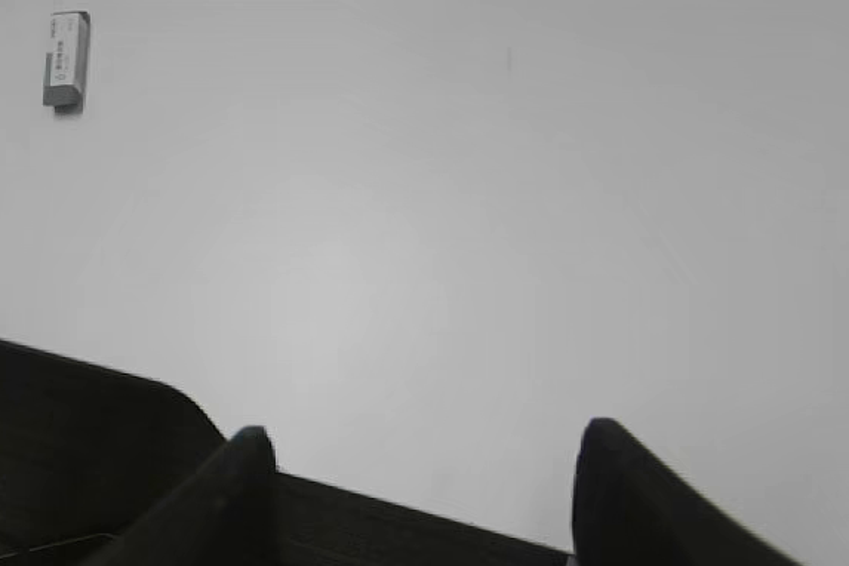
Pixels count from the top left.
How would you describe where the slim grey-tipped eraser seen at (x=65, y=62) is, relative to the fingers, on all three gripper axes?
178 mm to the left, 42 mm up and 300 mm forward to reach the slim grey-tipped eraser seen at (x=65, y=62).
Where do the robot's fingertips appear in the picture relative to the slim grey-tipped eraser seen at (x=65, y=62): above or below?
In the picture, the robot's fingertips are below the slim grey-tipped eraser seen at (x=65, y=62).
